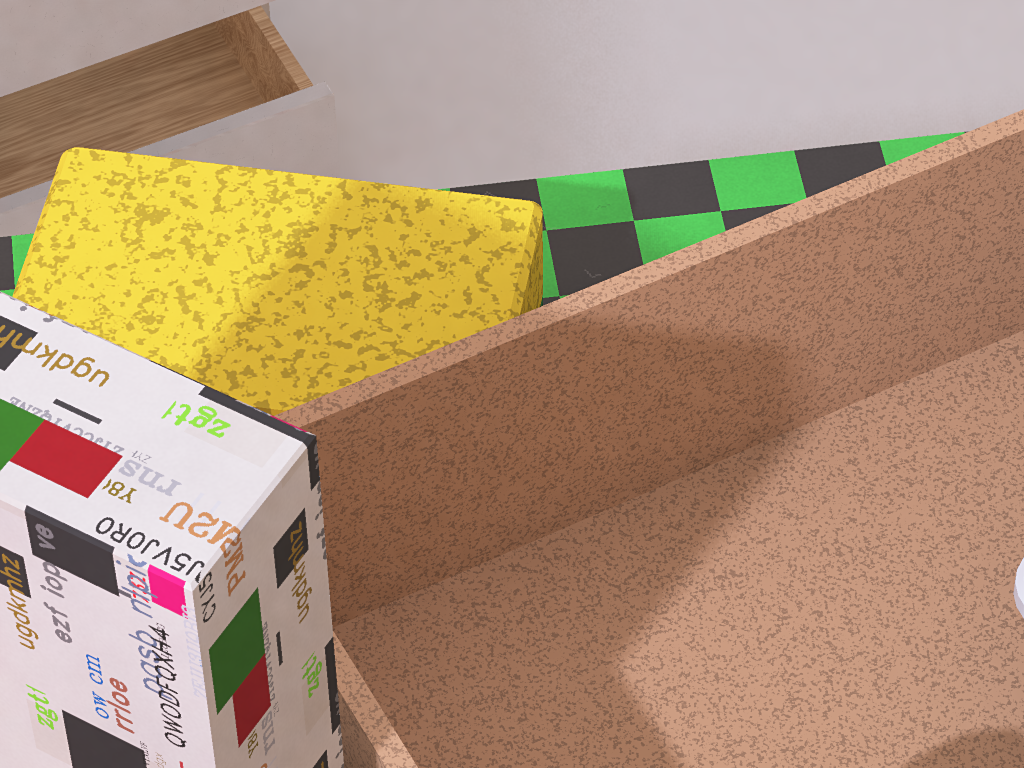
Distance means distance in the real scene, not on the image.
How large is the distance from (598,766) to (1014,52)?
1.384 metres

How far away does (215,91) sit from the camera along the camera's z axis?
2.057m

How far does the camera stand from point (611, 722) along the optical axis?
770 millimetres

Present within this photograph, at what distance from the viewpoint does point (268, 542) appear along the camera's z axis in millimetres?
599

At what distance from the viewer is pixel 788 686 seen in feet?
2.545

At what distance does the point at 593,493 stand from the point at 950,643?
0.086m

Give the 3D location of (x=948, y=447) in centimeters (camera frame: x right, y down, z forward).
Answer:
(10.0, 1.5, 81.8)

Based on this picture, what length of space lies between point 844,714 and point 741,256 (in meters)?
0.101

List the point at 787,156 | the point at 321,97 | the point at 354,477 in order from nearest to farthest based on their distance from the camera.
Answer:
the point at 354,477 < the point at 787,156 < the point at 321,97

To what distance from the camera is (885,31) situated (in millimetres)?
2103

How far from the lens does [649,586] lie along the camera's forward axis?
2.603 ft

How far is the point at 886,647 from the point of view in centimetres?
78.2

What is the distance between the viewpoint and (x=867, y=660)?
0.780 meters

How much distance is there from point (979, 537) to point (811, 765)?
73 millimetres

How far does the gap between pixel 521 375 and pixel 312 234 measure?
0.083 metres

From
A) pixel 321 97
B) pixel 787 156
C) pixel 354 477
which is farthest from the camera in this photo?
pixel 321 97

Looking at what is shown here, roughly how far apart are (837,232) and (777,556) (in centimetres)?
7.6

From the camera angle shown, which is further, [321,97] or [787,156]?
[321,97]

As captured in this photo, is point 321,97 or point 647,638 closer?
point 647,638

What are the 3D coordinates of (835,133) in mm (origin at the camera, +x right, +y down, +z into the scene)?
(186, -144, 2050)

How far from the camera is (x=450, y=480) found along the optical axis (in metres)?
0.770

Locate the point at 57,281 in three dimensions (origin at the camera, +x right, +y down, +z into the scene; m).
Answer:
(-0.103, -0.023, 0.807)
